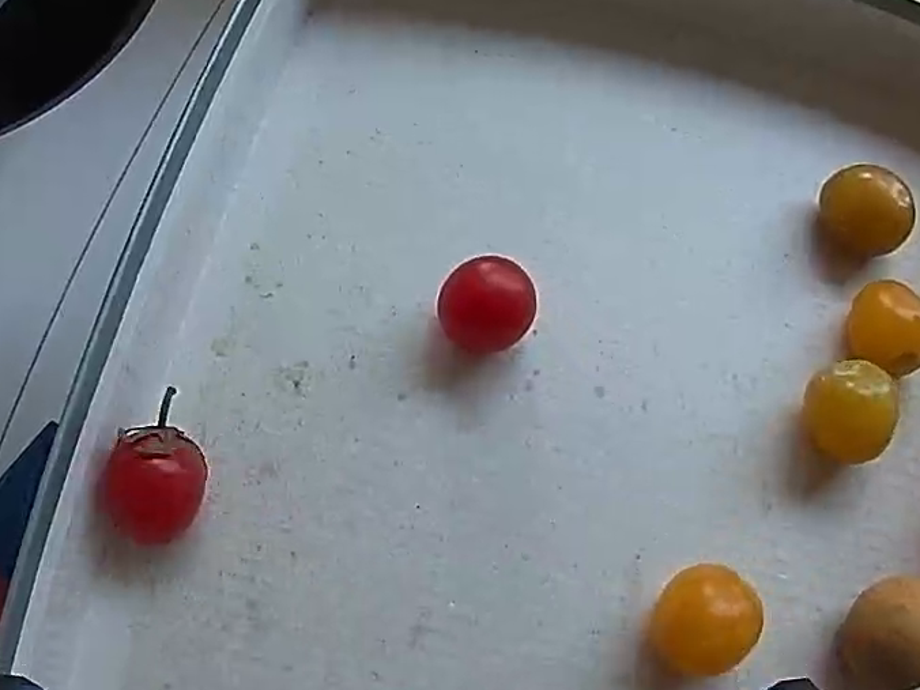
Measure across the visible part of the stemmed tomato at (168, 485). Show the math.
Real size ≈ 2.3 cm
Edges: (119, 434), (198, 515)
Size in the image = √((198 - 119)² + (515 - 434)²) = 113 px
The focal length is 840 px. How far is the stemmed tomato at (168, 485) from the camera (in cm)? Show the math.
Distance from the camera = focal length · real size / size in the image = 840 · 2.3 / 113 = 17.1 cm
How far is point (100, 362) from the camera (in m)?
0.157
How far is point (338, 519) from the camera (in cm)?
17.4
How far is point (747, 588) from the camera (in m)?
0.152
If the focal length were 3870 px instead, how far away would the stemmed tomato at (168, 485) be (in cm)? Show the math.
Distance from the camera = focal length · real size / size in the image = 3870 · 2.3 / 113 = 78.8 cm
